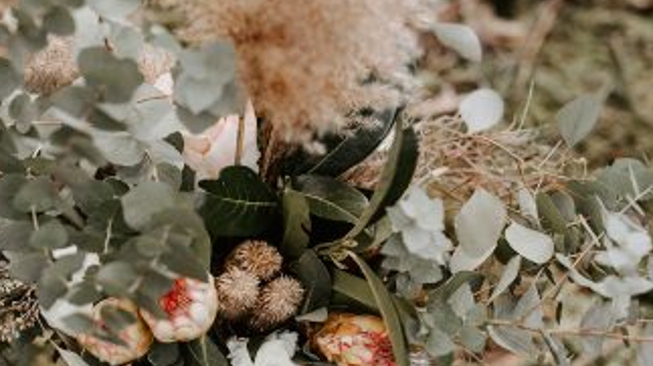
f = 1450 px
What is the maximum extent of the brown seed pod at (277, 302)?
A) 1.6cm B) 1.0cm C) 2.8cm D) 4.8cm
C)

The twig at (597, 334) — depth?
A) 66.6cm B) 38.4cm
A)

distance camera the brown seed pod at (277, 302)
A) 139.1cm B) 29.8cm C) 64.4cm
C)

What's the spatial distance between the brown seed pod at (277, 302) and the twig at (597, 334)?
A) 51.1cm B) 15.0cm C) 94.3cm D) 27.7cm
B)

